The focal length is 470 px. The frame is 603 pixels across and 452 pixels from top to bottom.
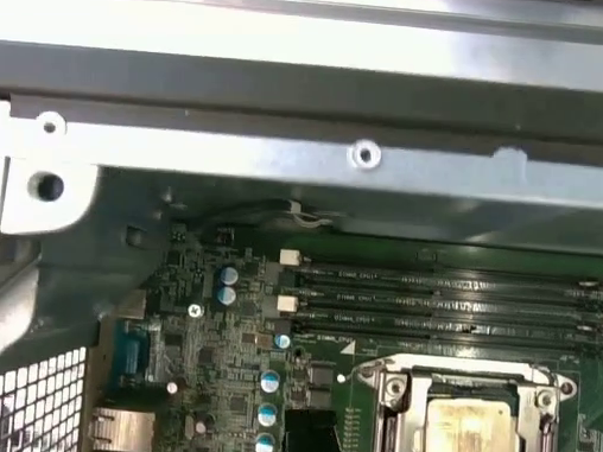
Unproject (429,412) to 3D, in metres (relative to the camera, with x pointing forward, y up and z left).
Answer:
(0.209, -0.083, -0.057)

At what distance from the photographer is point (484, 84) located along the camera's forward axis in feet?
0.251

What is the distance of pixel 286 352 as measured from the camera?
21.6 cm

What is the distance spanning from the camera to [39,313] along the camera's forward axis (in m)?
0.098

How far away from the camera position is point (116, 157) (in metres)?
0.073

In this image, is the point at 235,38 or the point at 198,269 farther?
the point at 235,38

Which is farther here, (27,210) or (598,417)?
(598,417)

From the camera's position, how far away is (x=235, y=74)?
0.245 ft

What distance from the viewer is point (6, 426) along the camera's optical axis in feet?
0.405

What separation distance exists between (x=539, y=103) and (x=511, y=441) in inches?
7.35

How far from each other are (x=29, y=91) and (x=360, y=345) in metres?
0.178

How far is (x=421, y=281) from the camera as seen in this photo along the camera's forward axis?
0.222m

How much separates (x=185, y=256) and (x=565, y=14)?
241mm

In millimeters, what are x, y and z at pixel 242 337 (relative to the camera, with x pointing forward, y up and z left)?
(215, -52, 27)

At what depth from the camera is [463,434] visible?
209 millimetres

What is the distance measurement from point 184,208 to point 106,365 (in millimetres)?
77

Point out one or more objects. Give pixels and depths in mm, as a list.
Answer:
- cpu (470, 432): 209 mm

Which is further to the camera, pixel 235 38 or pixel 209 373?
pixel 235 38
